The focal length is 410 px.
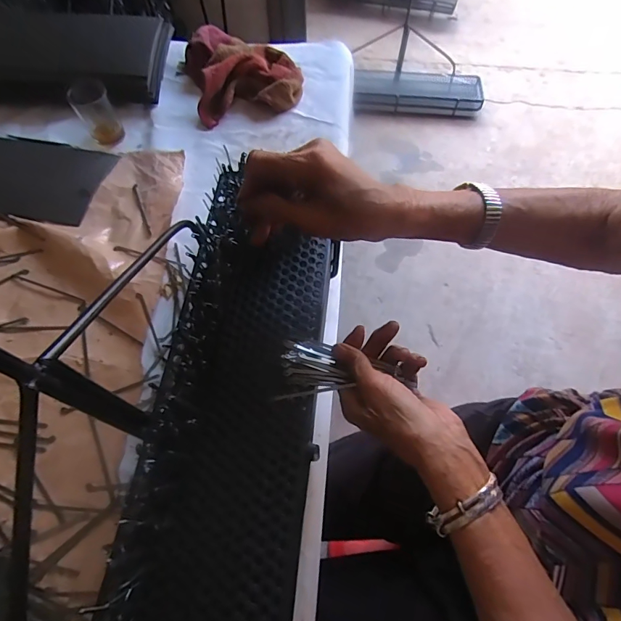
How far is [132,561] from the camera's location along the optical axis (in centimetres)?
30.8

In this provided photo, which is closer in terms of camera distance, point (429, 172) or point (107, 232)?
point (107, 232)

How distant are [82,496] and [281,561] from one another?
230 mm

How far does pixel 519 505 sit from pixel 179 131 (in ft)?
2.196

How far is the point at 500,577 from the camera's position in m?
0.260

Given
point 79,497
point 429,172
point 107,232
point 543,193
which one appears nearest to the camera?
point 543,193

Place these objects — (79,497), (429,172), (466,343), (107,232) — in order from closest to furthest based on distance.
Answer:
1. (79,497)
2. (107,232)
3. (466,343)
4. (429,172)

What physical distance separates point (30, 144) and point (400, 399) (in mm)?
702

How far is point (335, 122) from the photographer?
2.180 feet

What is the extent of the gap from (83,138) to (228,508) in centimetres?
60.5

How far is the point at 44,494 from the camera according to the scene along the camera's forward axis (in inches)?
16.16

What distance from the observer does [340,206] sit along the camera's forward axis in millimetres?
312

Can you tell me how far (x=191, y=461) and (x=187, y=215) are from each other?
0.381m

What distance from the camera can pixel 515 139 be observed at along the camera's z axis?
5.281ft

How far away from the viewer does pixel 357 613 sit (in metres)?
0.441

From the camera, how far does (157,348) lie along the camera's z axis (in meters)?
0.477

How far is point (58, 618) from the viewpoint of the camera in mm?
362

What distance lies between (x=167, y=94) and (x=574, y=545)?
0.800m

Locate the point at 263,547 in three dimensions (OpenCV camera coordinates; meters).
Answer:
(-0.037, 0.185, 0.317)

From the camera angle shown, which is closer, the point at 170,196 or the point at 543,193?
the point at 543,193

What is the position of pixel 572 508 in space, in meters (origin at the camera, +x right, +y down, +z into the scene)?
(0.194, 0.147, 0.301)

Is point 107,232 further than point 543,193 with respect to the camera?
Yes

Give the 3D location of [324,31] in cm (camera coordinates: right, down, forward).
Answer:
(7.9, -156.3, 227.5)
